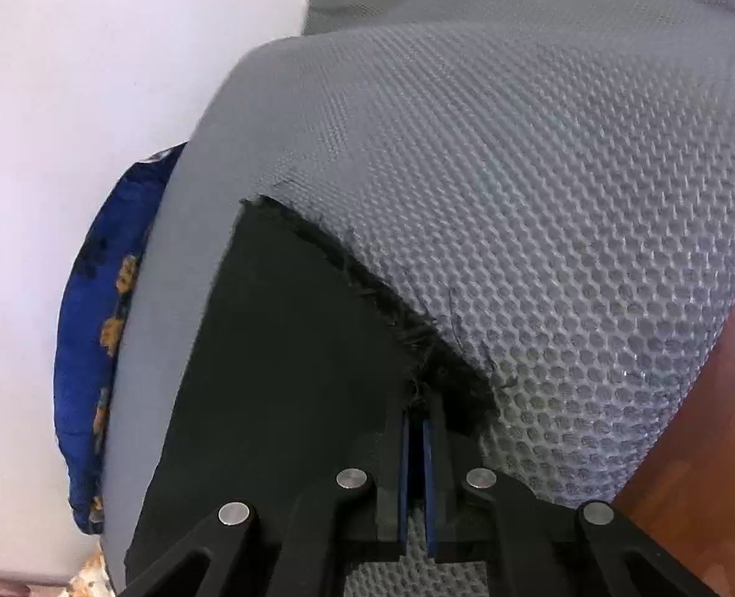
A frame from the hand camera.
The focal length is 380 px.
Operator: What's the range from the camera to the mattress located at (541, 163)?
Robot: 107 millimetres.
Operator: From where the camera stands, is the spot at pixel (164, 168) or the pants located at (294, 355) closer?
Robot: The pants located at (294, 355).
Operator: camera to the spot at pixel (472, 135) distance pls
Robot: 128 millimetres.
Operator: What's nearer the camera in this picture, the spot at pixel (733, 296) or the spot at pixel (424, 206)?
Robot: The spot at pixel (733, 296).
